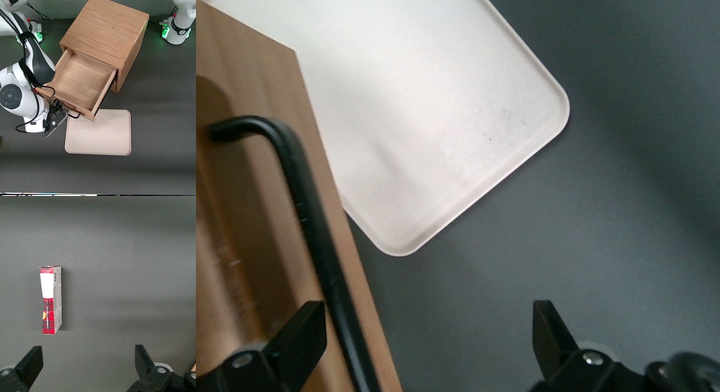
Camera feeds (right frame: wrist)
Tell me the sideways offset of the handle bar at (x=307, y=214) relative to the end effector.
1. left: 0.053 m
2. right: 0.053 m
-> 1
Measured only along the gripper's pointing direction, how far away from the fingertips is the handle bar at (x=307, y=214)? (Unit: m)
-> 0.008 m
